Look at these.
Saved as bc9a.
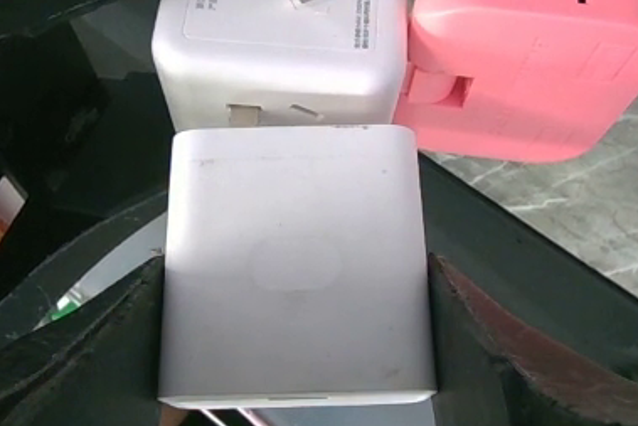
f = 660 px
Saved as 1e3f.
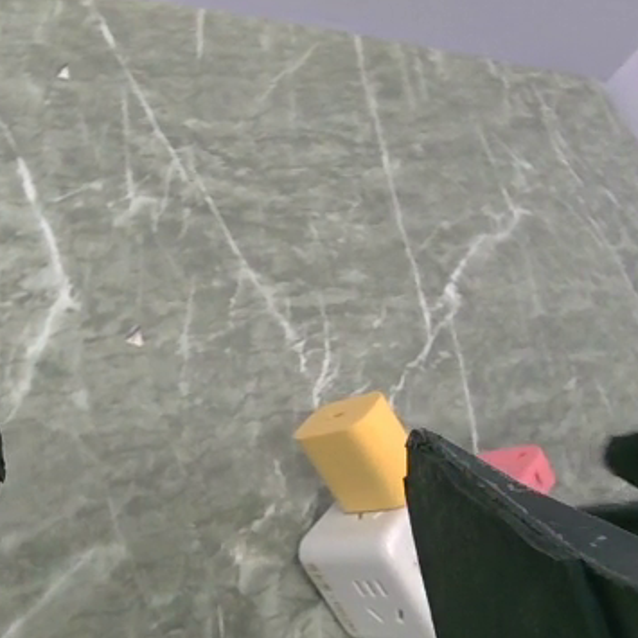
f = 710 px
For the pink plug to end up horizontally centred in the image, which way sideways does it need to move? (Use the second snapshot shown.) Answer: left
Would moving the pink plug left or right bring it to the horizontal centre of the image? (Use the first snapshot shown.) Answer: left
